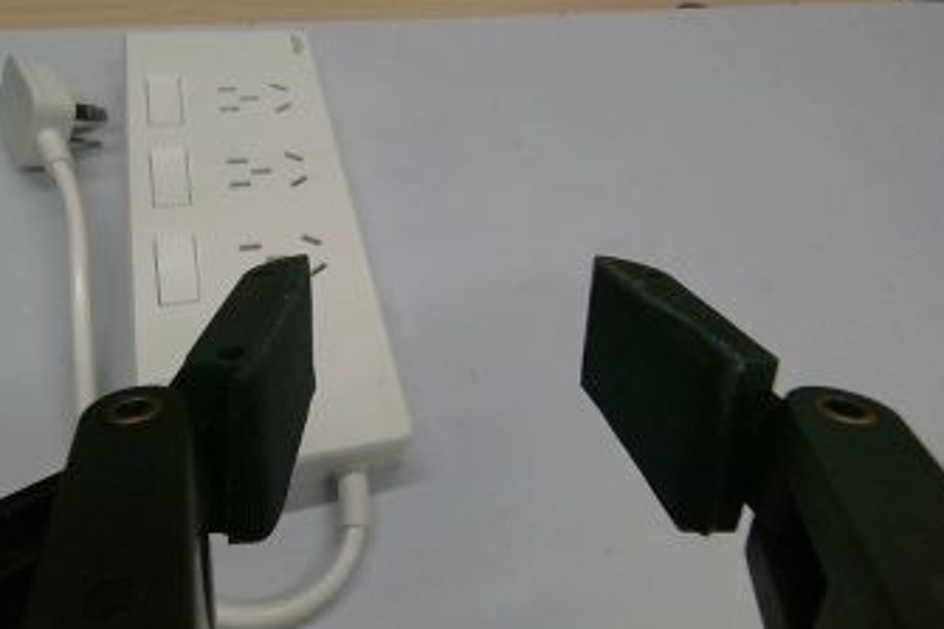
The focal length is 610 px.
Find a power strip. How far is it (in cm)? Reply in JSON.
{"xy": [240, 193], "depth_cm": 24.1}
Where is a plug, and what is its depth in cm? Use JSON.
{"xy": [40, 114], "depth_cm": 23.6}
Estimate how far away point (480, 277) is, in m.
0.269
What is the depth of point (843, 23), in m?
0.455
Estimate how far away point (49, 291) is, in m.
0.231
